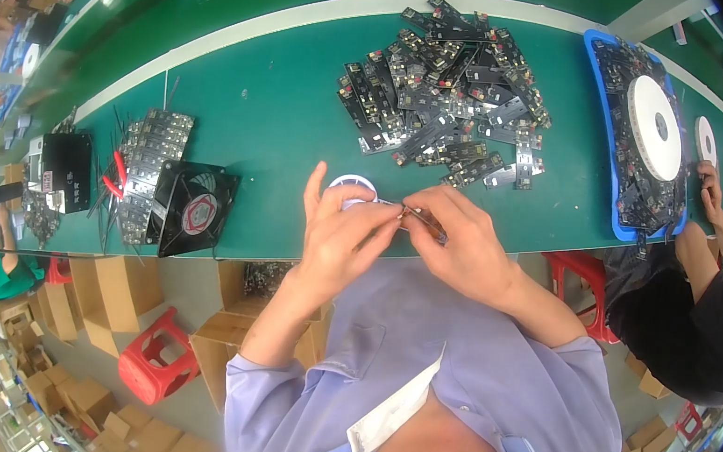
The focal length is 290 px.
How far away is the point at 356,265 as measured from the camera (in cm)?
30.8

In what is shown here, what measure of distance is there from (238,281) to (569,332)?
1.114 meters

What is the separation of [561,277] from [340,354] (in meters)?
1.076

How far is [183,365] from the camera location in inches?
48.33

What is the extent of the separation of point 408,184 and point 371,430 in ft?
0.941

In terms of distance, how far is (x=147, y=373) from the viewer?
0.948 metres

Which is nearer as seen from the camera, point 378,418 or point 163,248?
point 378,418

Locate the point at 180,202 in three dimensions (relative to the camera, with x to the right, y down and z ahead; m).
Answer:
(-0.229, -0.032, 0.314)

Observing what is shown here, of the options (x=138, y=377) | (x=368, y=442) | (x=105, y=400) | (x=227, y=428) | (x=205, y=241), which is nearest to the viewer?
(x=368, y=442)

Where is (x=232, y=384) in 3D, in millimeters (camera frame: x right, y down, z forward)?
(-175, 220, 325)

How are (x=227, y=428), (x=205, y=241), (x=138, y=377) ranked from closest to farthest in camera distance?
(x=227, y=428) < (x=205, y=241) < (x=138, y=377)

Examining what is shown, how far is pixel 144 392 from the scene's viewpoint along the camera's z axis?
941mm

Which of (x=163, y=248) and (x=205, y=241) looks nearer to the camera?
(x=163, y=248)

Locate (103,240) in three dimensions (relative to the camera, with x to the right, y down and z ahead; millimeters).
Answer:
(-565, 28, 444)

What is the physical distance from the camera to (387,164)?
36.4 cm

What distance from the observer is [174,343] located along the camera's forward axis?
5.351 feet

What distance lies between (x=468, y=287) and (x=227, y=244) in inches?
13.67

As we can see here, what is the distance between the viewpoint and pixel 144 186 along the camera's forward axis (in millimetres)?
370

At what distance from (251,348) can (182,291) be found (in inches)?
51.58

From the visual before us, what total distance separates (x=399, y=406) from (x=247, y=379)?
0.209 metres

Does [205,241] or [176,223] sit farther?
[205,241]

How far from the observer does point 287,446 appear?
0.215 m

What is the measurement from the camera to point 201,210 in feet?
1.092
